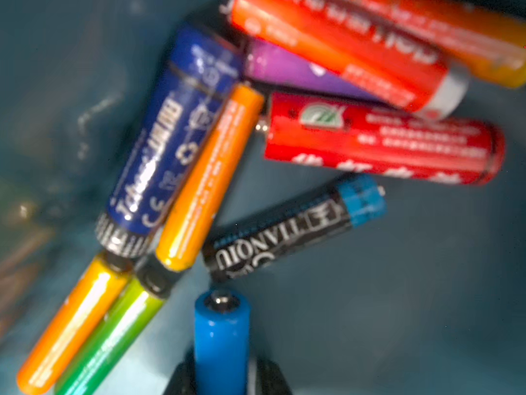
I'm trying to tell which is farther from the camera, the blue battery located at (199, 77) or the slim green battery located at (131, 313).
slim green battery
